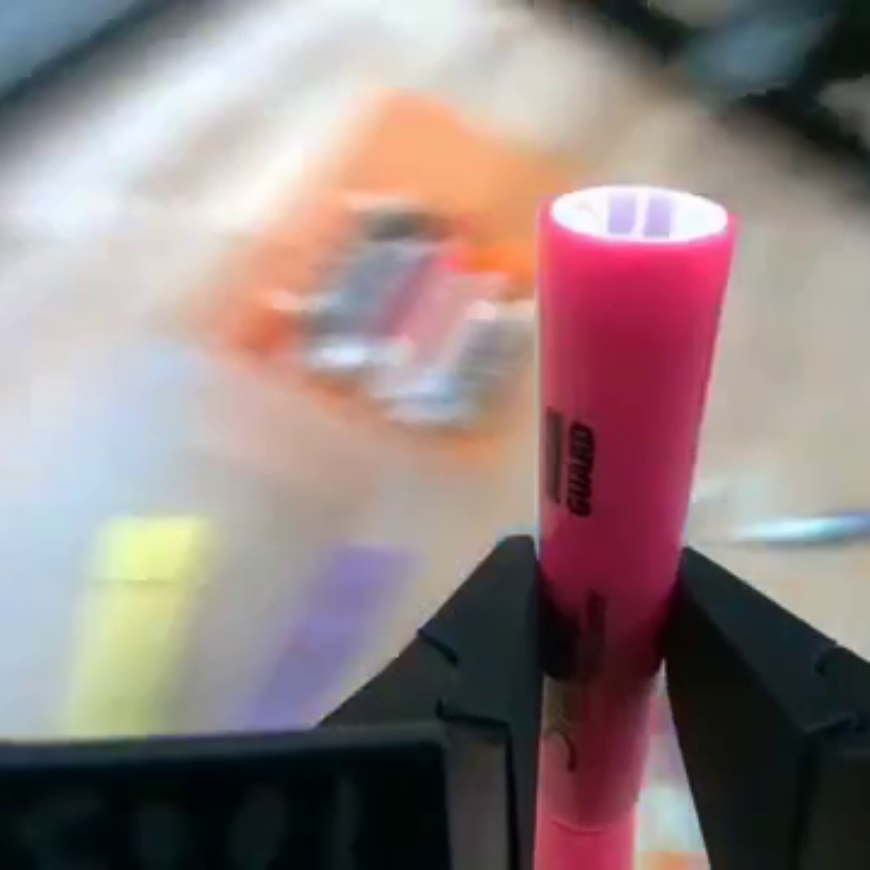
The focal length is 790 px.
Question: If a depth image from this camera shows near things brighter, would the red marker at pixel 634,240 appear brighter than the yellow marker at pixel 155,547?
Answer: yes

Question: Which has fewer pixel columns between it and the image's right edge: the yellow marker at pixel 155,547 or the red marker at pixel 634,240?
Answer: the red marker

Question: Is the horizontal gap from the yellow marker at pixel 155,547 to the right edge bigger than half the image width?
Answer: yes

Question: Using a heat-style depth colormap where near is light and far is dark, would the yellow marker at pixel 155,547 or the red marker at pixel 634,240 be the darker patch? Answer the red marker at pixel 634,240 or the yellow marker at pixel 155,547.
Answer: the yellow marker

